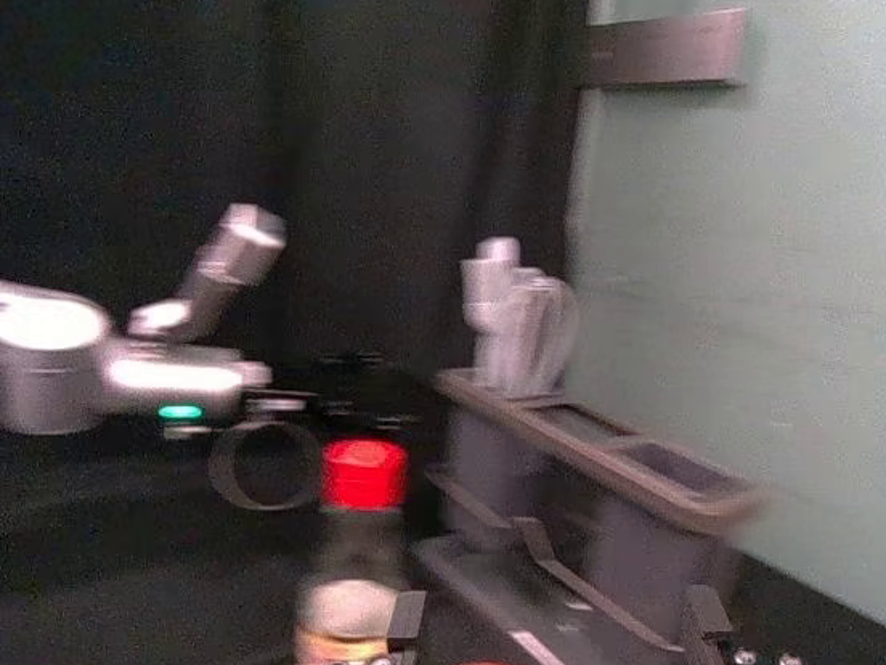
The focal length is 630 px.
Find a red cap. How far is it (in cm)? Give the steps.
Location: (365, 469)
Edge pixels: (323, 474), (403, 474)
Apparent size = 403 − 323 = 80 px
Physical size ≈ 3.6 cm
Depth = focal length × physical size / apparent size = 630 × 3.6 / 80 = 28.4 cm
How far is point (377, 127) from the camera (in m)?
0.910
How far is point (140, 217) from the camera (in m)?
0.790
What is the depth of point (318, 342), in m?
0.988
